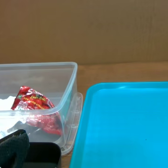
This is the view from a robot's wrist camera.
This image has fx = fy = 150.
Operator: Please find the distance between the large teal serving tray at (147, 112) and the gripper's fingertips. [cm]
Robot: 28.1 cm in a straight line.
